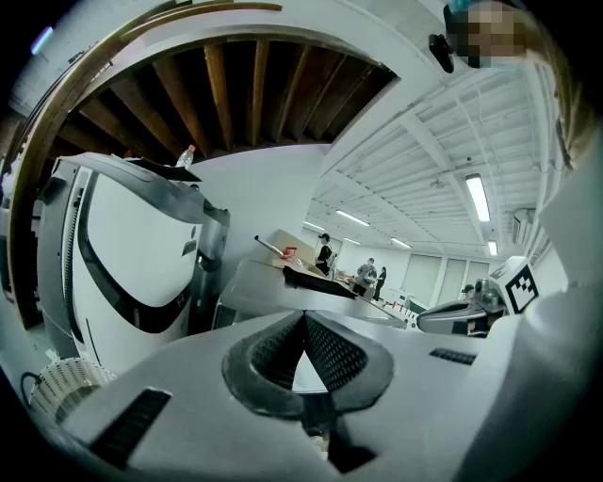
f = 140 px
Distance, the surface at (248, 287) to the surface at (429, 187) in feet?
9.5 ft
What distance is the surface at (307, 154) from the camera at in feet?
5.6 ft
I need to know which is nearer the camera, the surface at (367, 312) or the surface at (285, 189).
the surface at (367, 312)
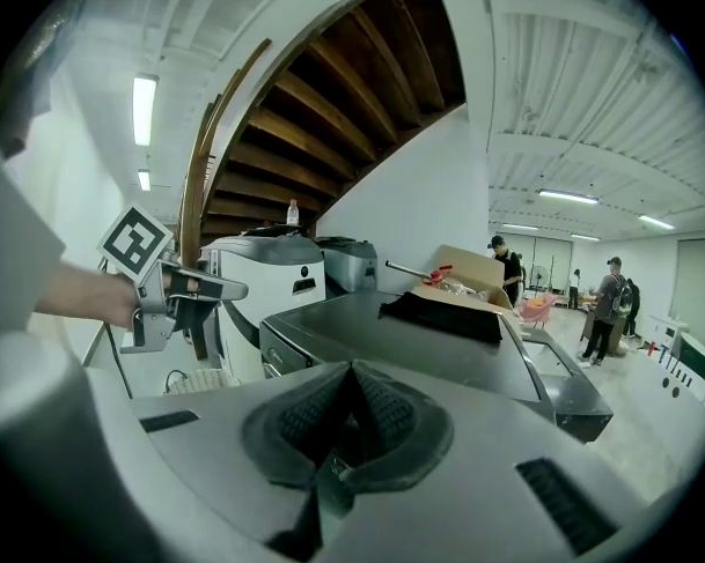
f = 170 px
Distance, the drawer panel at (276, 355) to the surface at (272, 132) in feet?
4.1 ft
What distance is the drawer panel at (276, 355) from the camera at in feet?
1.2 ft
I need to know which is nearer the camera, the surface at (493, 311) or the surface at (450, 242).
the surface at (493, 311)
